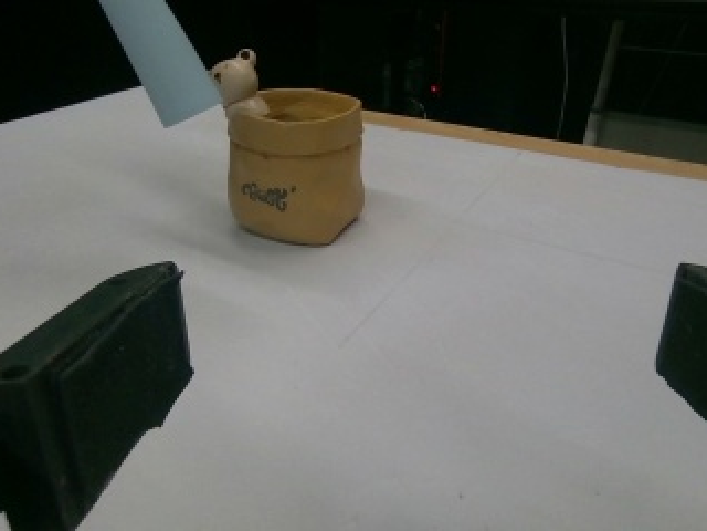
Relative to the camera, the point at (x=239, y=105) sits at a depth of twenty-six centimetres.
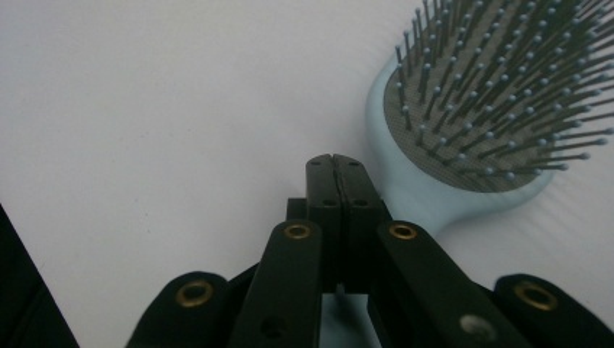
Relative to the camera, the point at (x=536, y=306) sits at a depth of five centimetres.
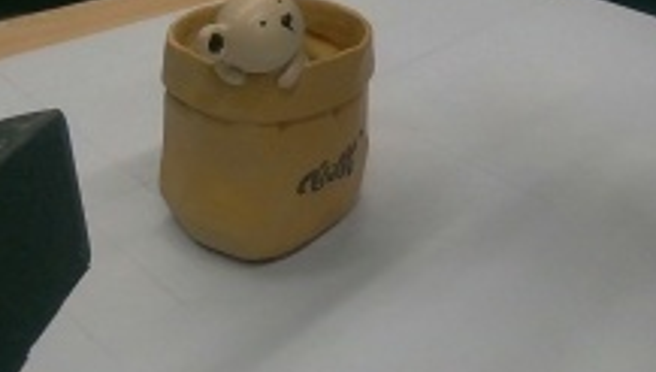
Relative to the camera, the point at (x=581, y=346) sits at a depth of twenty-two centimetres.
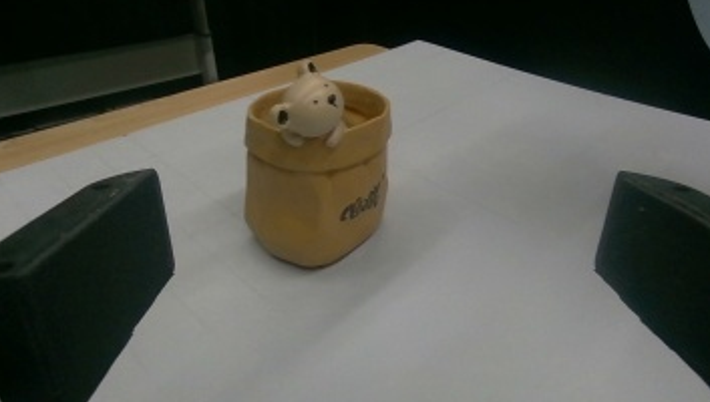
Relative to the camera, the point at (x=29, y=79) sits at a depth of one hundred thirty-eight centimetres.
